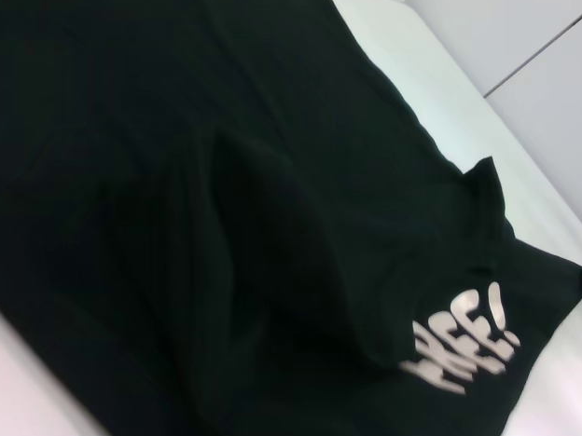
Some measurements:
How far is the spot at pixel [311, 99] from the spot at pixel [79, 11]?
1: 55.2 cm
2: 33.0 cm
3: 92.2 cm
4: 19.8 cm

4: 19.8 cm

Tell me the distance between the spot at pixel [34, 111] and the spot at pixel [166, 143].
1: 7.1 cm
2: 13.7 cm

1: 7.1 cm

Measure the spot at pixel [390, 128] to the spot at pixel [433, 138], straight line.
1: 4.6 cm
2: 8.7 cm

2: 8.7 cm

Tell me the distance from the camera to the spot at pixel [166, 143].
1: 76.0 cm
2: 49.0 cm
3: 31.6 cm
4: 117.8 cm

3: 31.6 cm

